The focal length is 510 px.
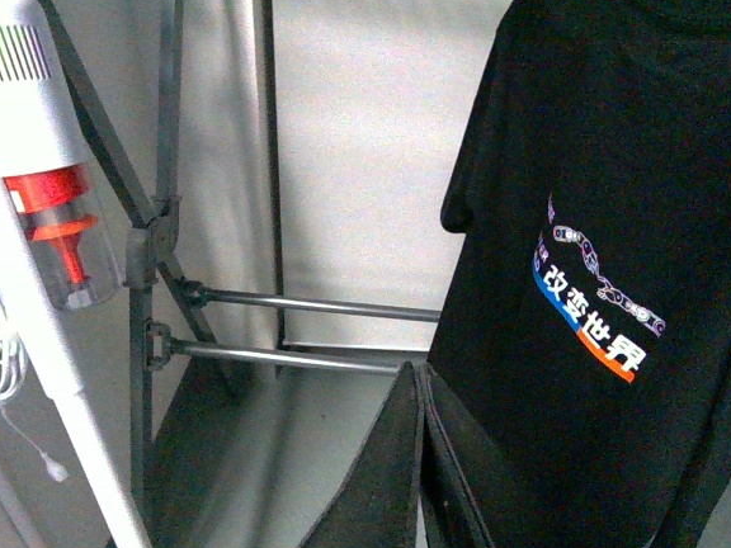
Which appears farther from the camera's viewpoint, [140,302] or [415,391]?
[140,302]

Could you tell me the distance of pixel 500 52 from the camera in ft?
1.952

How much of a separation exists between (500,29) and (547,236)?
24.8 centimetres

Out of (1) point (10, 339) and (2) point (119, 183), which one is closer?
(1) point (10, 339)

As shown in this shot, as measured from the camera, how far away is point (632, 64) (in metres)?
0.396

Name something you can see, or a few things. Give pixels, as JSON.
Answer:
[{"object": "T-shirt", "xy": [589, 164]}]

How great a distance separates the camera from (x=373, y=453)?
2.85 inches

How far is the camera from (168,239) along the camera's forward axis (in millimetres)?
1024

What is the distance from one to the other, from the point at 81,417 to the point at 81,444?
4.2cm

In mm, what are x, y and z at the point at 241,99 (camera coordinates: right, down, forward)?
(-317, -447, 1300)

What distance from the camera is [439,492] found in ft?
0.255

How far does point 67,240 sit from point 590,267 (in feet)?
1.802

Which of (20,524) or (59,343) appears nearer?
(59,343)

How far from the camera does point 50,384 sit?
575 mm

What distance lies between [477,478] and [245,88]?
53.07 inches

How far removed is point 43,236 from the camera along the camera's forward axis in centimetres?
52.9

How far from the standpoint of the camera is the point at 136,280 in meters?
0.916

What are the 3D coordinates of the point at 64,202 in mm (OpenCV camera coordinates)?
(-316, -75, 526)
